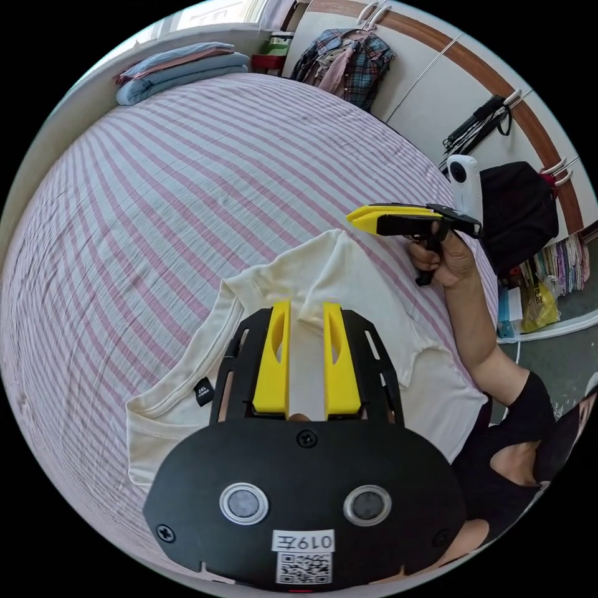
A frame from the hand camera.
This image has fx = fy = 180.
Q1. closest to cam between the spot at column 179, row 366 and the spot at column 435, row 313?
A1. The spot at column 179, row 366.

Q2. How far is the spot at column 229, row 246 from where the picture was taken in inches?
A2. About 11.0 in.

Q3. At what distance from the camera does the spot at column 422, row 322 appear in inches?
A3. About 13.9 in.

